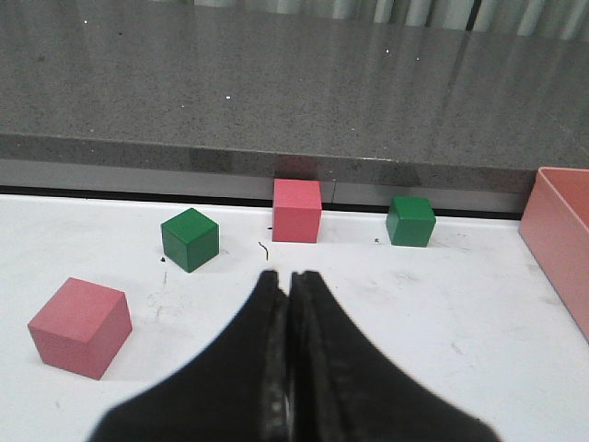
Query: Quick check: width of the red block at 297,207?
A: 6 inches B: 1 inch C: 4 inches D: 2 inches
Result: D
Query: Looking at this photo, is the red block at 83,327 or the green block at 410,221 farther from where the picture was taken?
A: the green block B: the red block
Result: A
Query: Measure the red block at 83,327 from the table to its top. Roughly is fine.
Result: 2 inches
